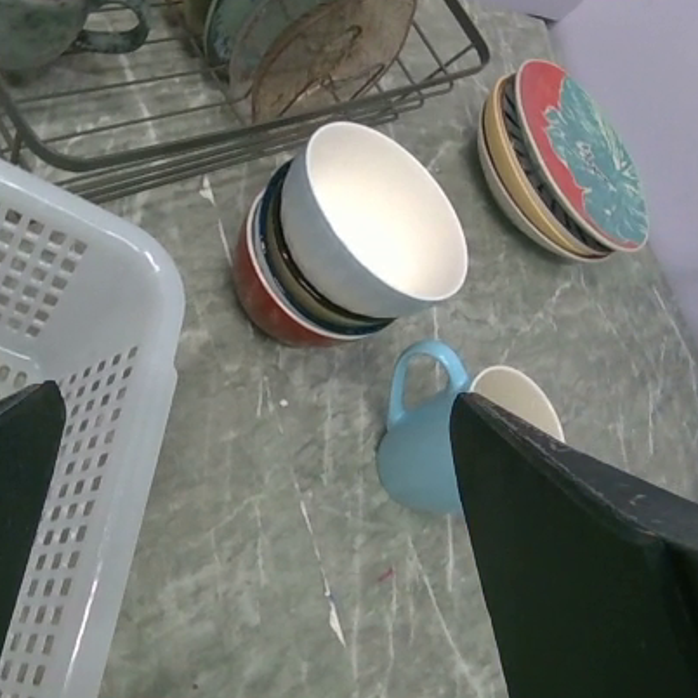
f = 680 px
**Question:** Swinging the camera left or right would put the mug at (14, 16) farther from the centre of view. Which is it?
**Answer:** right

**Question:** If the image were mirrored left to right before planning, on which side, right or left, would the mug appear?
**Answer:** right

